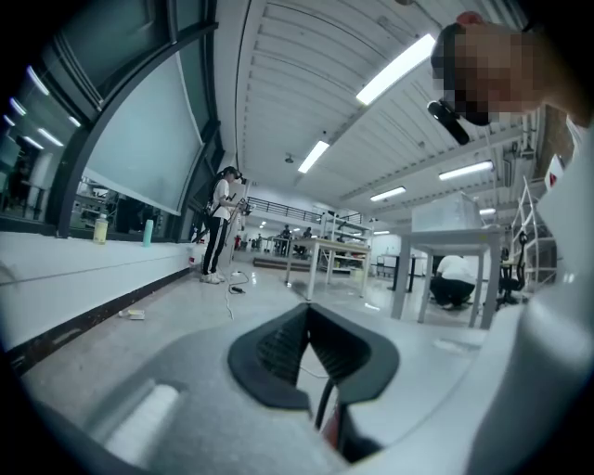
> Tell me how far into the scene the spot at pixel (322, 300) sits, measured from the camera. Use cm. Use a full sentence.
In camera coordinates, the spot at pixel (322, 300) has a depth of 159 cm.
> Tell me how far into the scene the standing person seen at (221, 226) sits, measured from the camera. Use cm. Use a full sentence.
In camera coordinates, the standing person seen at (221, 226) has a depth of 154 cm.
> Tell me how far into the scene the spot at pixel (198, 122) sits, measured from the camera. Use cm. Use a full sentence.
In camera coordinates, the spot at pixel (198, 122) has a depth of 140 cm.
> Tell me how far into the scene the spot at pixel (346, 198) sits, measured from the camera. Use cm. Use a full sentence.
In camera coordinates, the spot at pixel (346, 198) has a depth of 449 cm.
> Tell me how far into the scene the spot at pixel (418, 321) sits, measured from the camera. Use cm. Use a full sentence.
In camera coordinates, the spot at pixel (418, 321) has a depth of 102 cm.
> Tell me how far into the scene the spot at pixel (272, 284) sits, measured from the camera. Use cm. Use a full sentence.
In camera coordinates, the spot at pixel (272, 284) has a depth of 198 cm.
